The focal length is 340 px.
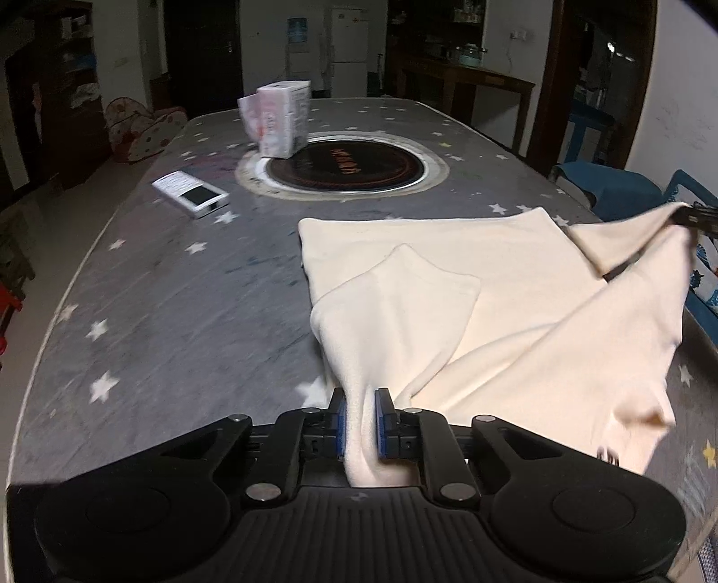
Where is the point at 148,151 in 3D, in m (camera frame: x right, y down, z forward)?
(-2.026, -1.558, 2.412)

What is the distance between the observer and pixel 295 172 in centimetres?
42.7

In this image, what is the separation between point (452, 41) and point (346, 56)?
147.1 cm

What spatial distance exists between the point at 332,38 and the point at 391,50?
2.924ft

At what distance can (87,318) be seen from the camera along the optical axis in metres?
0.22

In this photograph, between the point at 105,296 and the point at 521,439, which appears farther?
the point at 105,296

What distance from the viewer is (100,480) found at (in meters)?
0.05

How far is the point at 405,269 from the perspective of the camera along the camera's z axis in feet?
0.76

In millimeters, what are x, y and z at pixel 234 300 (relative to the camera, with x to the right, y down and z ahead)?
(-97, -12, 243)

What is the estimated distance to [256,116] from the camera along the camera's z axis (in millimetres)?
424

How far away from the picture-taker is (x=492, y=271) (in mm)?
256

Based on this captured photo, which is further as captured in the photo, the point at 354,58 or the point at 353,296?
the point at 354,58

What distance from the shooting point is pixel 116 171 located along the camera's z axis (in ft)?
7.68

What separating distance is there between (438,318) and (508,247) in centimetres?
13.5

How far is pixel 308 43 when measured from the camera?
3.29 meters

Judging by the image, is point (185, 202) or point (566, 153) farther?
point (566, 153)

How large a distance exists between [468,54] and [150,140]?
293.6 centimetres

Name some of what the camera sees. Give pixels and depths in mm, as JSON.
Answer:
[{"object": "cream garment", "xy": [471, 305], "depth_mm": 222}, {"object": "white remote", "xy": [191, 195], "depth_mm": 346}, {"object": "grey star-patterned table", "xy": [171, 314], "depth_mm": 230}, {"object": "round black hotplate", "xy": [343, 168], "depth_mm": 439}, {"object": "white tissue pack", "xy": [278, 119], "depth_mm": 423}]
